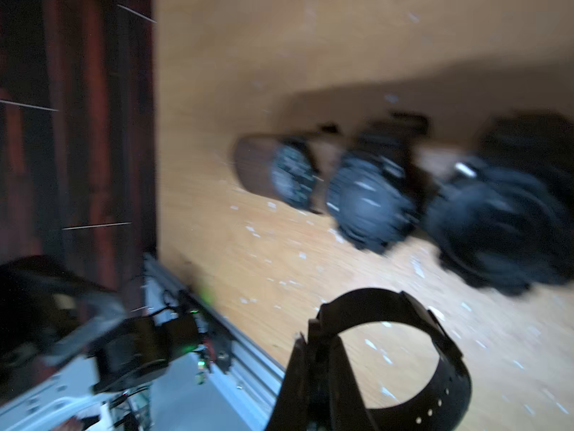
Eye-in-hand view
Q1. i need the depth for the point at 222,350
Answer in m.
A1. 0.414 m from the camera.

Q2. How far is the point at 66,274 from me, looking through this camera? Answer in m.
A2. Estimated at 0.160 m.

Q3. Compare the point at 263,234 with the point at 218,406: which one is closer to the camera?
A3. The point at 263,234 is nearer the lens.

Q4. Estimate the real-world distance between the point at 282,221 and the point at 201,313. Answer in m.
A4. Looks like 0.268 m.

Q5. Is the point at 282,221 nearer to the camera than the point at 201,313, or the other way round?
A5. The point at 282,221 is nearer the lens.

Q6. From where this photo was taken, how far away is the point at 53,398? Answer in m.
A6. Maybe 0.327 m.

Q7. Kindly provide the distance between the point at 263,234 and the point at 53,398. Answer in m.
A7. ~0.313 m

